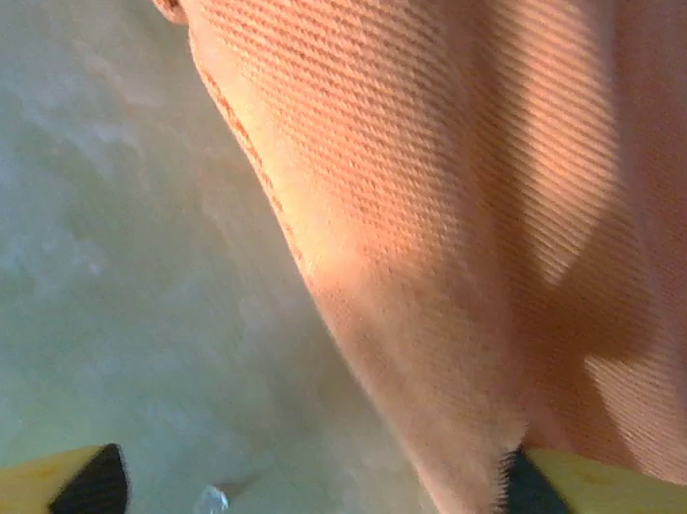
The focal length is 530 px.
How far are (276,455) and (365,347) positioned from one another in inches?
1.41

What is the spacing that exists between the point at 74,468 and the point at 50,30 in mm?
73

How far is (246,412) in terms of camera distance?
4.34 inches

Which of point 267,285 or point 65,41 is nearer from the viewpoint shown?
point 65,41

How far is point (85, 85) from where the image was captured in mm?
93

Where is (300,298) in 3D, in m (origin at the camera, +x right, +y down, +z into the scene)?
(-0.010, 0.009, 0.115)

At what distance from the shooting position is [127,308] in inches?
3.84

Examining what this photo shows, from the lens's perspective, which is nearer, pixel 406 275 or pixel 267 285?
pixel 406 275

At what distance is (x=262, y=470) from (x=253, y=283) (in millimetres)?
41

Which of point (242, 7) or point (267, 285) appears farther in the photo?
point (267, 285)

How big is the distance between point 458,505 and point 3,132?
0.11 metres

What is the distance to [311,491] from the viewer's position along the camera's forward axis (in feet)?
0.39

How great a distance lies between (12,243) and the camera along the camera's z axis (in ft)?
0.29

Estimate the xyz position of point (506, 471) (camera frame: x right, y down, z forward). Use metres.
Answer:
(0.029, 0.038, 0.093)

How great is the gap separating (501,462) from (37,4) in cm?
11.3

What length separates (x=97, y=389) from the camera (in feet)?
0.31

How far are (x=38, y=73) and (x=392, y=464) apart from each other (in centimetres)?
11.3

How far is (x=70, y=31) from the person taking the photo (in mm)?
91

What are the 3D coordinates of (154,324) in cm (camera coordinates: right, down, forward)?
(-3.7, 1.3, 10.0)

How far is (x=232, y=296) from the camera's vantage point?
10.8 cm

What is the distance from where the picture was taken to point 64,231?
0.09m
